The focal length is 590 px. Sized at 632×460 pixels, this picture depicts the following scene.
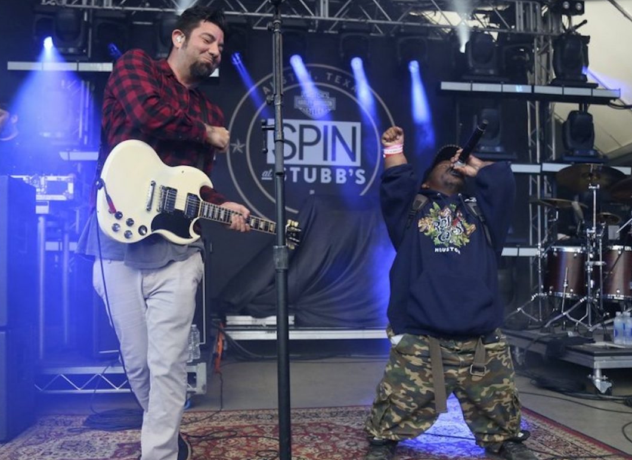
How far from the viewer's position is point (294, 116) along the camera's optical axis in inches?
293

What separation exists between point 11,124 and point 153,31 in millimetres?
2381

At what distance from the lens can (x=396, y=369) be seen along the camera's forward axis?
2.64m

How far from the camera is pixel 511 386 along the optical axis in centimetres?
261

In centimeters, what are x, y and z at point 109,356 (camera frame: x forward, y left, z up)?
(384, 133, -82)

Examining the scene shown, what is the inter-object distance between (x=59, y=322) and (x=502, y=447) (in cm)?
317

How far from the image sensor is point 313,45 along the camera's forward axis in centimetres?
764

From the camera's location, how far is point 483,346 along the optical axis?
2.60 meters

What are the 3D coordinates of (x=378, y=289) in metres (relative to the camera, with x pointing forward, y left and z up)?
(5.78, -0.62, -0.58)

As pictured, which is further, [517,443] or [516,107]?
[516,107]

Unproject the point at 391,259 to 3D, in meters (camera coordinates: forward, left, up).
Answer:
(5.88, -0.75, -0.29)

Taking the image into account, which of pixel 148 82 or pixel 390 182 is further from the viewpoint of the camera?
pixel 390 182

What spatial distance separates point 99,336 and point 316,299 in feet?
7.56

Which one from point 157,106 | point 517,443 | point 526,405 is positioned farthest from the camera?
point 526,405

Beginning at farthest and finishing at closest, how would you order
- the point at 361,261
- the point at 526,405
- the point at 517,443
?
the point at 361,261 > the point at 526,405 > the point at 517,443

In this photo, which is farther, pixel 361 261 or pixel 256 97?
pixel 256 97

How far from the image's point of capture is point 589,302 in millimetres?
5152

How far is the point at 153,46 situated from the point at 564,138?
5.04 metres

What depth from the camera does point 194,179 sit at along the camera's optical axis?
2384mm

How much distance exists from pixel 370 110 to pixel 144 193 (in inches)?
225

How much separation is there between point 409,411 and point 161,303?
1.19 m

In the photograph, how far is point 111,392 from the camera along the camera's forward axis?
3746mm

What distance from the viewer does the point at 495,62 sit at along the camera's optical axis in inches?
273
